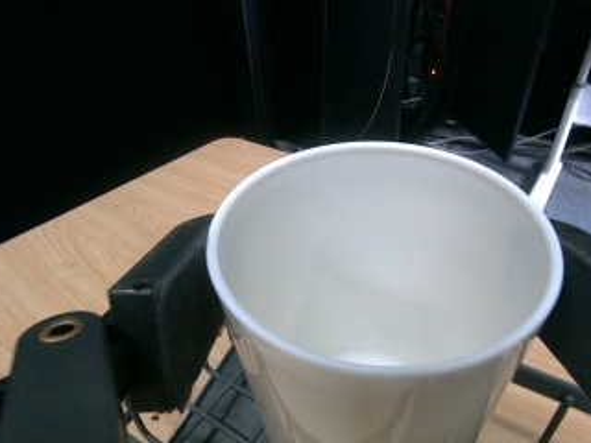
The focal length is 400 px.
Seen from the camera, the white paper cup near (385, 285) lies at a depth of 13.5 cm.
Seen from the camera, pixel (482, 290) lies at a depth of 9.9 cm.
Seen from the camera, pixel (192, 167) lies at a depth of 50.5 cm.
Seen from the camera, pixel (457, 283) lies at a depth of 11.1 cm.
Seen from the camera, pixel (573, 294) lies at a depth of 7.4 cm.
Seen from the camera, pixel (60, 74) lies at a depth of 97.8 cm.
